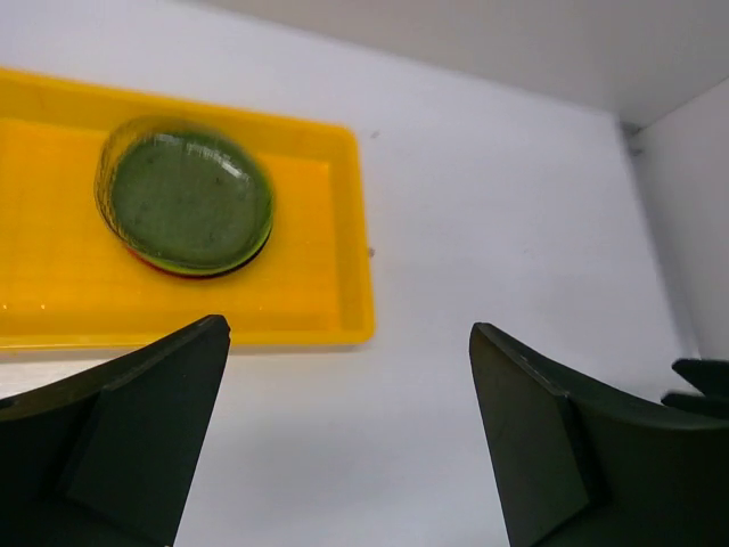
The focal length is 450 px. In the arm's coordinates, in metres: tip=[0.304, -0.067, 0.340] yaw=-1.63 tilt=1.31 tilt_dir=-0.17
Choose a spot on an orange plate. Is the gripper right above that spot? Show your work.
Orange plate: pixel (74, 291)
Where the gripper would land: (220, 416)
Gap right in the image: about -0.143 m
Gap up in the image: about 0.101 m
Image right, in the arm's axes = (cos(yaw), sin(yaw)) = (cos(-1.63), sin(-1.63)) = (-0.059, -0.998)
Image up, in the arm's axes = (-sin(yaw), cos(yaw)) = (0.998, -0.059)
Move = gap right * image right + gap up * image up = -0.143 * (-0.059, -0.998) + 0.101 * (0.998, -0.059) = (0.109, 0.137) m
New position = tip + move = (0.304, -0.067) + (0.109, 0.137) = (0.413, 0.070) m
Distance to move = sqrt(0.109^2 + 0.137^2) = 0.175 m
Lined up (within 0.02 m)? 0.175 >= 0.02, so no
